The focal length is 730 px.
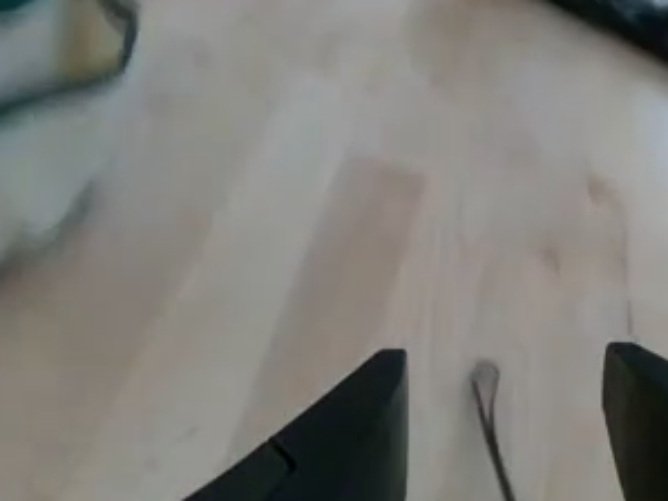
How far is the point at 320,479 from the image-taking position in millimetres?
67

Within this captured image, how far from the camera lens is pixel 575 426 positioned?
0.348 metres

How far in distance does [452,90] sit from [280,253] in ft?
0.655

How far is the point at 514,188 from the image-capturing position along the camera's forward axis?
0.443 meters

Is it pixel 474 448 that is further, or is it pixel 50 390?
pixel 474 448

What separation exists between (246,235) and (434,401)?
119mm

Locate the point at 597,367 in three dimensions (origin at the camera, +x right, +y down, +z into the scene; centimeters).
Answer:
(14.2, 6.3, 37.4)

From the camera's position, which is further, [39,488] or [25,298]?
[25,298]

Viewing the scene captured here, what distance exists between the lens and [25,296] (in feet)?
1.005

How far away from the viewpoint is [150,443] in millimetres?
285

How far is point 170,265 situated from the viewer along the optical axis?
0.336 m

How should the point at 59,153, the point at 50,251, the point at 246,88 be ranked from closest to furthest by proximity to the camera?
the point at 59,153
the point at 50,251
the point at 246,88

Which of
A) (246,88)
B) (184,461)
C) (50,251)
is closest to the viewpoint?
(184,461)

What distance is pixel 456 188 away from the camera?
1.400ft

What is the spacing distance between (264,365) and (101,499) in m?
0.082

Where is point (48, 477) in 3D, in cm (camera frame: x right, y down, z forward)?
(-9.8, 7.9, 26.7)

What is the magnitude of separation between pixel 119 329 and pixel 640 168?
0.376m

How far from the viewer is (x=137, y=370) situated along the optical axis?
301 mm

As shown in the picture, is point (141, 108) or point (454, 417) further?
point (141, 108)

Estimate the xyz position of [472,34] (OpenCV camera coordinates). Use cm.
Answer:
(10.5, -16.3, 53.7)

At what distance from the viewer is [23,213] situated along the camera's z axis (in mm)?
267

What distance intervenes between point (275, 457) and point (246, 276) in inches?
10.77

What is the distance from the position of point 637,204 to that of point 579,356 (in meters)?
0.155
